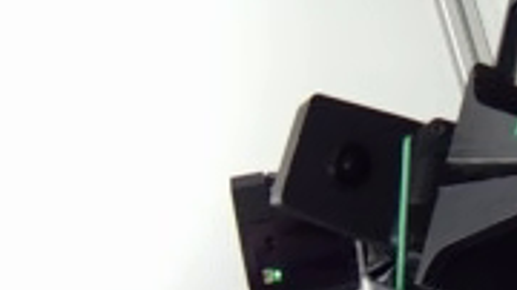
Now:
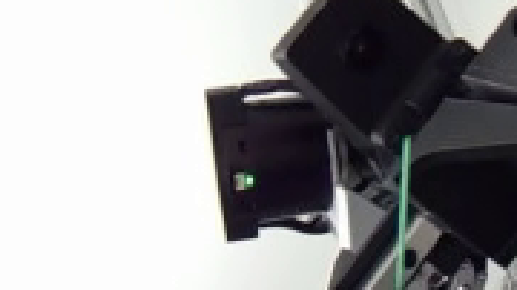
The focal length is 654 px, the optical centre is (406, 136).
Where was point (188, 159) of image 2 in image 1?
[188, 103]
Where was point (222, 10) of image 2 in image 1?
out of view
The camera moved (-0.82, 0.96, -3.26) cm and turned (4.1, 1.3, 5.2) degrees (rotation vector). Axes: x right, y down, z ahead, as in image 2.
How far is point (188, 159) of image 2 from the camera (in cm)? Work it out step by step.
Same point in image 1: (188, 103)
Lens distortion: too large to triangulate
Depth ~ 77.6 cm
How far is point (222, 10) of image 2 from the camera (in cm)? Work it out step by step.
Same point in image 1: out of view, so can't triangulate
Depth ~ 78.7 cm
